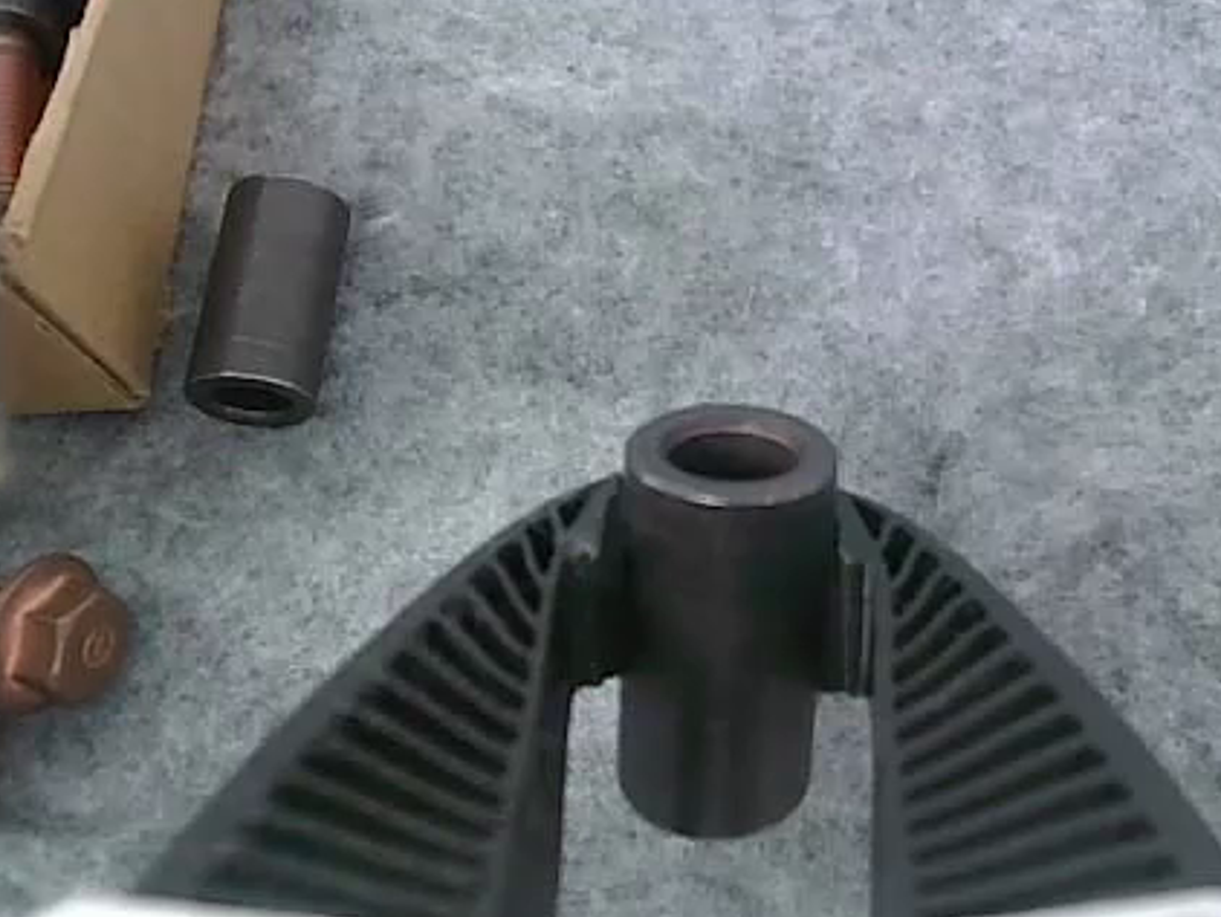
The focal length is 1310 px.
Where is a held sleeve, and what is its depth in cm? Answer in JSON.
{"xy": [721, 626], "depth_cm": 12.1}
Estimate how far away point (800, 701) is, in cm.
12.7
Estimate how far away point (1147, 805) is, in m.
0.09
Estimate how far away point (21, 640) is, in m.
0.18
